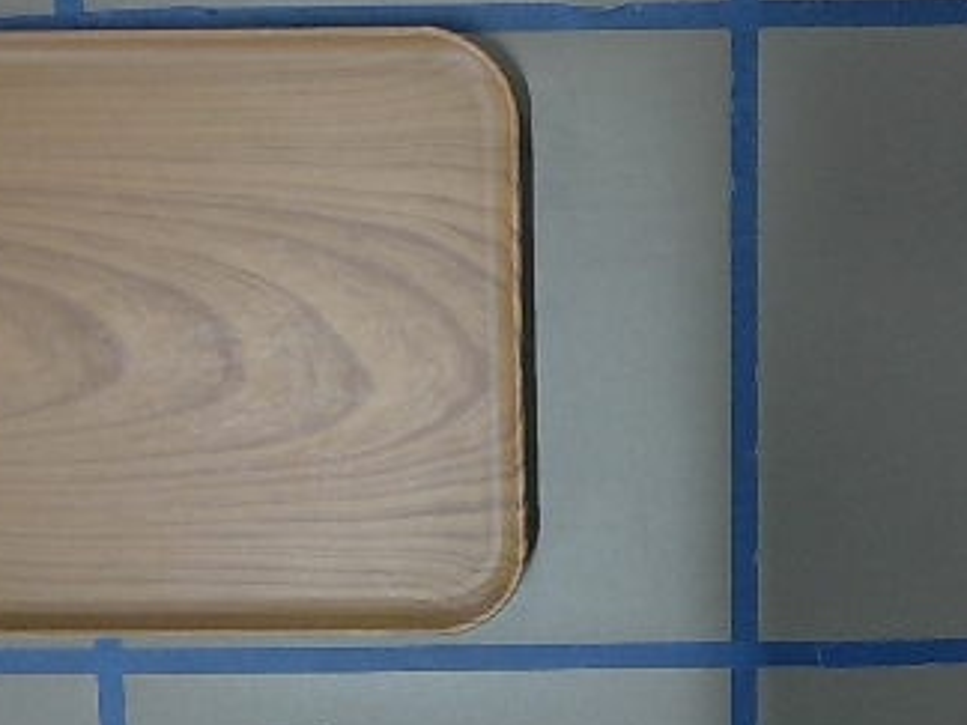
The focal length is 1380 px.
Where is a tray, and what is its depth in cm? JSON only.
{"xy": [82, 329], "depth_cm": 51.1}
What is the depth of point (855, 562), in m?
0.523
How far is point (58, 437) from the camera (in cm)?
51.7
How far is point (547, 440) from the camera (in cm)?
51.7
